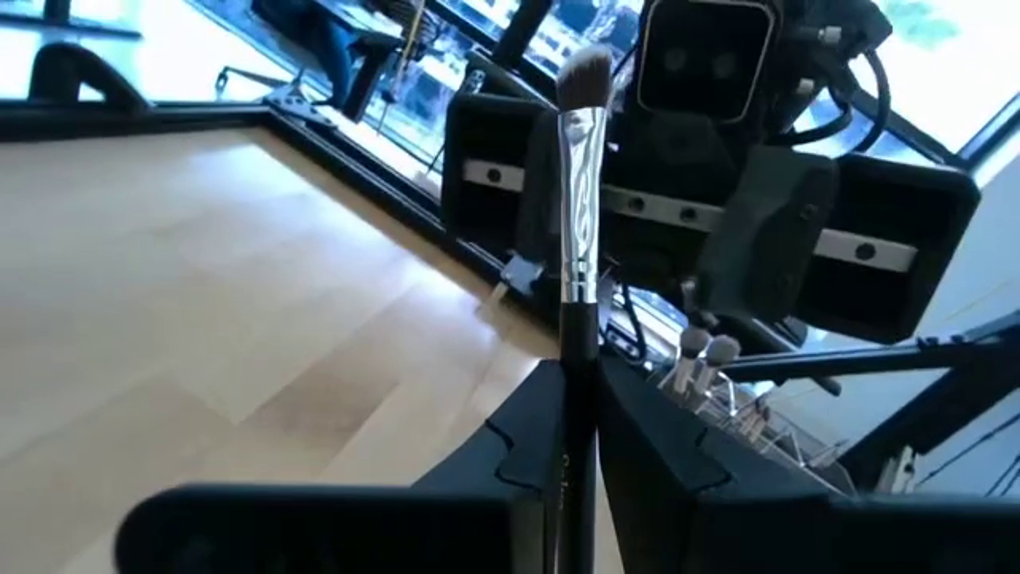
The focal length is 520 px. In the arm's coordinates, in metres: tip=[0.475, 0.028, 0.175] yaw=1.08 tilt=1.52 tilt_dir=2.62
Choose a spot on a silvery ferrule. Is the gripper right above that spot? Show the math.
Silvery ferrule: pixel (577, 224)
Where the gripper would land: (563, 382)
Offset right in the image ≈ -0.015 m, ignoring height (the point only appears right of the landing spot because of the viewpoint)
Offset up in the image ≈ 0.008 m
Image right, in the arm's axes = (cos(yaw), sin(yaw)) = (cos(1.08), sin(1.08)) = (0.471, 0.882)
Image up, in the arm's axes = (-sin(yaw), cos(yaw)) = (-0.882, 0.471)
Move = offset right × image right + offset up × image up = -0.015 × (0.471, 0.882) + 0.008 × (-0.882, 0.471) = (-0.014, -0.009) m
New position = tip + move = (0.475, 0.028) + (-0.014, -0.009) = (0.461, 0.019) m
Distance to move = √((-0.014)² + (-0.009)²) = 0.017 m
Lined up (within 0.02 m)? 0.017 < 0.02, so yes
